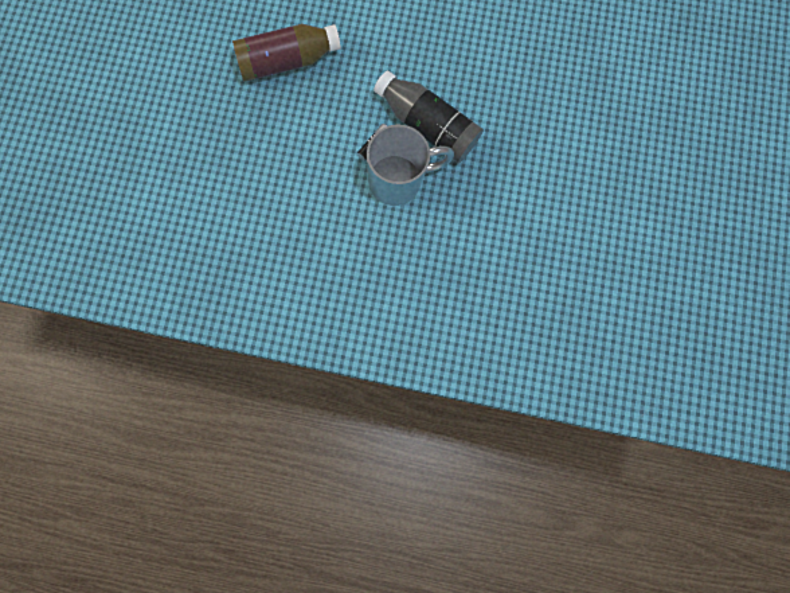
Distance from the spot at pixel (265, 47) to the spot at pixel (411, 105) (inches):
7.5 inches
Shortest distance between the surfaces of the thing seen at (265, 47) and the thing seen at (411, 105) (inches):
2.7 inches
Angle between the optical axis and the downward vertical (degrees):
12 degrees
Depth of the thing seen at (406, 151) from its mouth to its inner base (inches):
3.0 inches
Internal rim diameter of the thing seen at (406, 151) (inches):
2.6 inches
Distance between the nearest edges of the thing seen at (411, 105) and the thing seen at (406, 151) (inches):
0.3 inches
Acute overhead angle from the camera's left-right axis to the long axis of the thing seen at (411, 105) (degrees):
38 degrees
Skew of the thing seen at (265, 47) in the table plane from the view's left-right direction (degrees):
16 degrees
